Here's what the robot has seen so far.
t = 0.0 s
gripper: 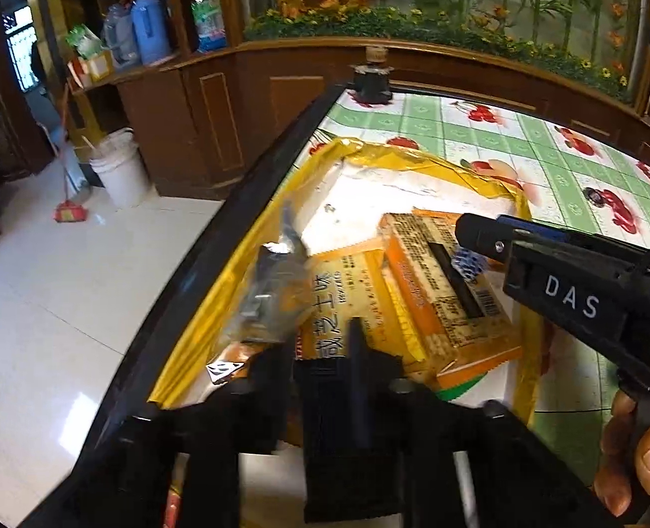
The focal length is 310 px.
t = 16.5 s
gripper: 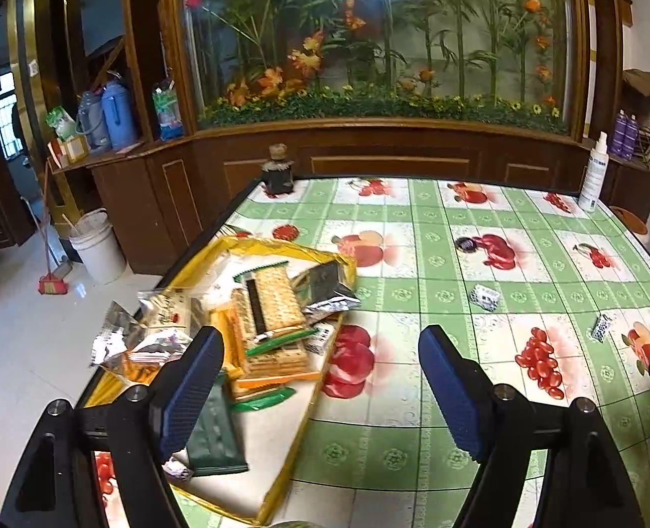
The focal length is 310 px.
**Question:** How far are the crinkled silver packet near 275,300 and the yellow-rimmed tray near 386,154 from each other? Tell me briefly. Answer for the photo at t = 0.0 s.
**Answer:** Straight line: 19.1 cm.

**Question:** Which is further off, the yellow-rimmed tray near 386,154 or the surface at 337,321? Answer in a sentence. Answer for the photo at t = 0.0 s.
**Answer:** The yellow-rimmed tray near 386,154 sits farther back.

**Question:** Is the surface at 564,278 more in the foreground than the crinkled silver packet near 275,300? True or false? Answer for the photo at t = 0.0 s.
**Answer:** true

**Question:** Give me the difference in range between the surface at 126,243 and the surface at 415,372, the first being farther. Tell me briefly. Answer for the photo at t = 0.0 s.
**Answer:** About 120.1 cm.

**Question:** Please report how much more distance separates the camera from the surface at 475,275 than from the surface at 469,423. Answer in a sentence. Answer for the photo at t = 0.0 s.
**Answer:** The surface at 475,275 is 10.6 cm farther back.

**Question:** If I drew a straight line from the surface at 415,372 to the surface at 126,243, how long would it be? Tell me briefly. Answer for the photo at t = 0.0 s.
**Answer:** Estimated: 160.5 cm.

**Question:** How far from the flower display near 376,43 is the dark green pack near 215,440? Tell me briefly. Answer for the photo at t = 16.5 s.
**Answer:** Somewhere around 130.6 cm.

